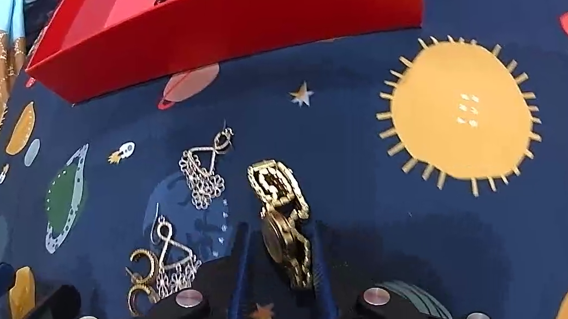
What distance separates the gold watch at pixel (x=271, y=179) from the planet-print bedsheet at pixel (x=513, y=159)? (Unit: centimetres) 9.7 centimetres.
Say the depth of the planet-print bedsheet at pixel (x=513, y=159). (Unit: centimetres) 10.9 centimetres.
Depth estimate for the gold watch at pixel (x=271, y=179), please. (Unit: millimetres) 131 millimetres.
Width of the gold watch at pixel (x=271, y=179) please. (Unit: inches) 0.7 inches.
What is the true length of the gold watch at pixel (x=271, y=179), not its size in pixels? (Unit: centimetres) 5.2 centimetres.
